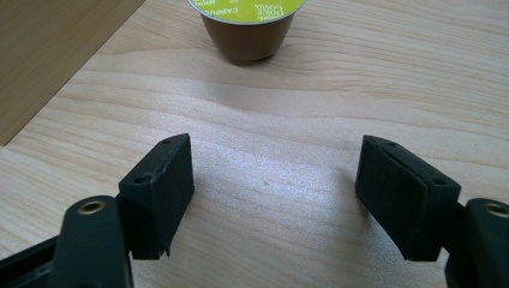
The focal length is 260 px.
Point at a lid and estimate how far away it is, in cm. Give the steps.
Location: (244, 12)
Edges: (199, 12), (293, 12)
Size in pixels = 293 − 199 = 94 px
Actual size ≈ 3.7 cm
Depth = focal length × actual size ÷ size in pixels = 260 × 3.7 ÷ 94 = 10.2 cm
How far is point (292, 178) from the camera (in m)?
0.107
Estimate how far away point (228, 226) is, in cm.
9.8
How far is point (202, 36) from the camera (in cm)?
14.7
